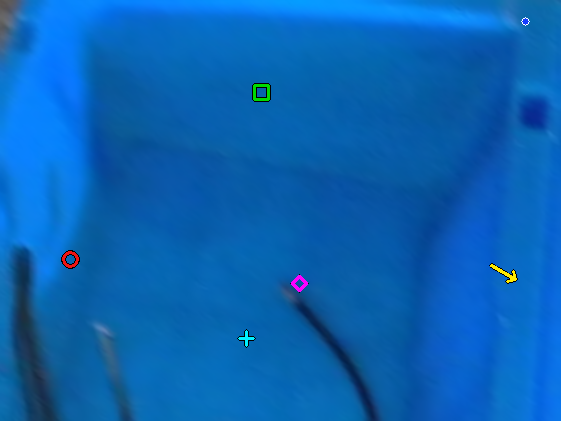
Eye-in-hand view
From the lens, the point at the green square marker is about 0.27 meters away.
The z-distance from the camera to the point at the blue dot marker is 0.23 meters.
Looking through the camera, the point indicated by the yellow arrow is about 0.20 meters away.
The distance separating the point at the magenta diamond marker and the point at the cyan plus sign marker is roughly 0.03 meters.
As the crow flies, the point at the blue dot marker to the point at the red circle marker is 0.17 meters.
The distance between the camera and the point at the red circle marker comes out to 0.29 meters.
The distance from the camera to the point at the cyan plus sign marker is 0.30 meters.
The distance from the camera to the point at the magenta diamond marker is 0.31 meters.
